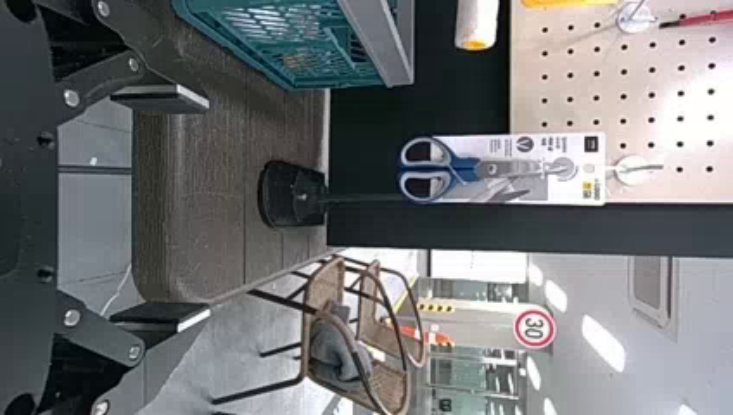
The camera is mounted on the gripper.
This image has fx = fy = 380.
Seen from the camera, point (566, 37) lies at a depth of 0.45 meters.
Along the camera's viewing axis, point (599, 310) is 3.92 meters out.
Depth-wise, point (649, 310) exceeds point (66, 203) by 2.43 meters.
Checking point (268, 363) against point (654, 246), the one with less depth is point (654, 246).
